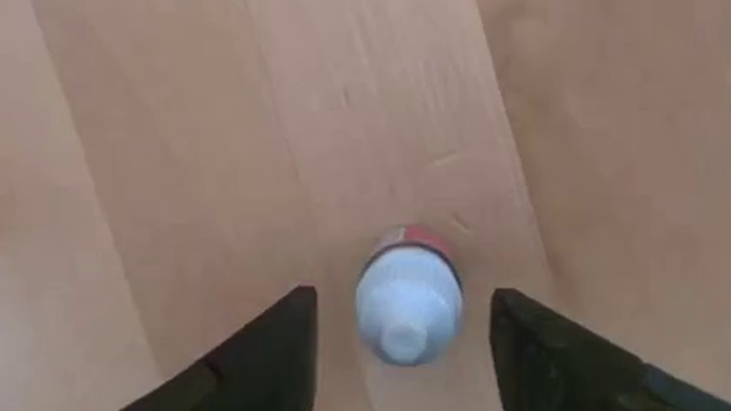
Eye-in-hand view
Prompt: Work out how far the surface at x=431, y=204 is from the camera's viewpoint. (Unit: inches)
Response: 5 inches

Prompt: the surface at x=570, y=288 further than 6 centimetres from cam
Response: yes

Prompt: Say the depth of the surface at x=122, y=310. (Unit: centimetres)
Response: 14 centimetres

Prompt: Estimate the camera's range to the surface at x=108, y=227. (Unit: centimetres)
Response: 13 centimetres

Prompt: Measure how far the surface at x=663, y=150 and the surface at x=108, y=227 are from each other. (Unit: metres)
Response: 0.12 metres

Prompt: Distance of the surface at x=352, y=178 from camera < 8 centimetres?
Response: no

